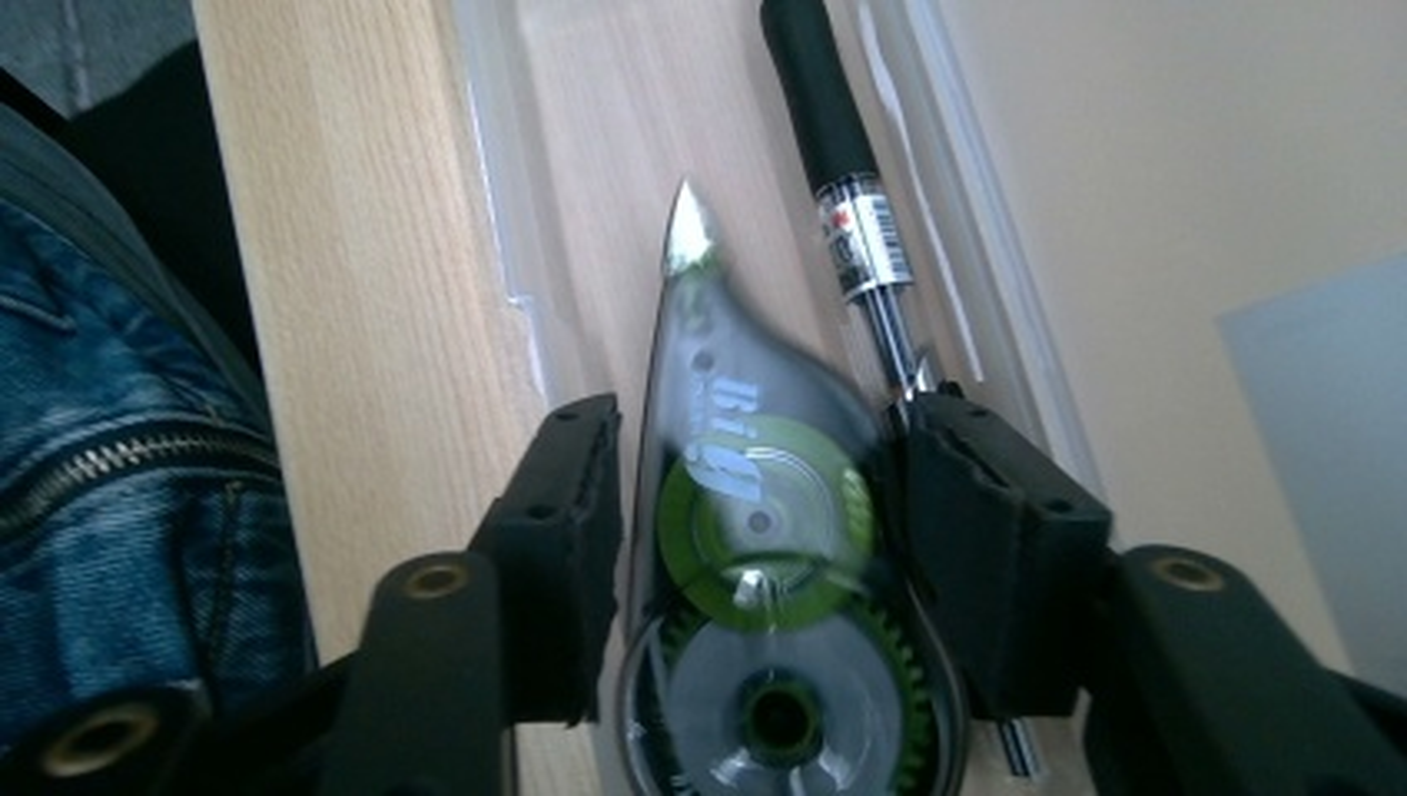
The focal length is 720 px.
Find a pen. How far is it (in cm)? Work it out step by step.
Location: (837, 157)
Edge pixels: (818, 205), (881, 185)
Apparent span = √((881 − 818)² + (205 − 185)²) = 66 px
Actual span ≈ 1.1 cm
Distance from the camera = focal length × actual span / apparent span = 720 × 1.1 / 66 = 12.0 cm
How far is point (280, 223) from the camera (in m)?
0.139
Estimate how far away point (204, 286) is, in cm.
20.8
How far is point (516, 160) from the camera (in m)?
0.135
